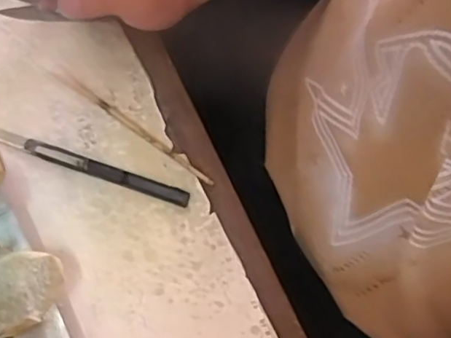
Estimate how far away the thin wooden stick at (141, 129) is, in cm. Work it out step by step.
Edges: (56, 72), (213, 183)
Physical span ≈ 14.5 cm
Span in the image = √((213 - 56)² + (183 - 72)²) = 192 px
Focal length ≈ 580 px
Distance from the camera = focal length · physical span / span in the image = 580 · 14.5 / 192 = 43.8 cm
